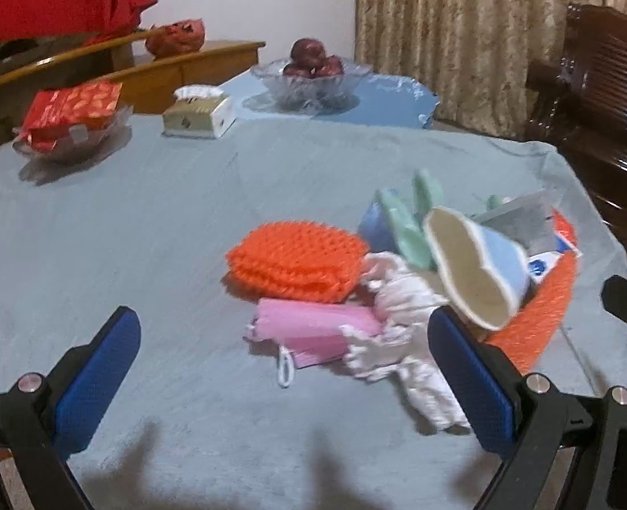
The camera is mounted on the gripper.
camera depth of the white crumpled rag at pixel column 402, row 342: 21.3 centimeters
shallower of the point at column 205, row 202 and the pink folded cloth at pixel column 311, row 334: The pink folded cloth at pixel column 311, row 334
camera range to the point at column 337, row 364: 24.1 centimeters
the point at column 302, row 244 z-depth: 28.6 centimeters
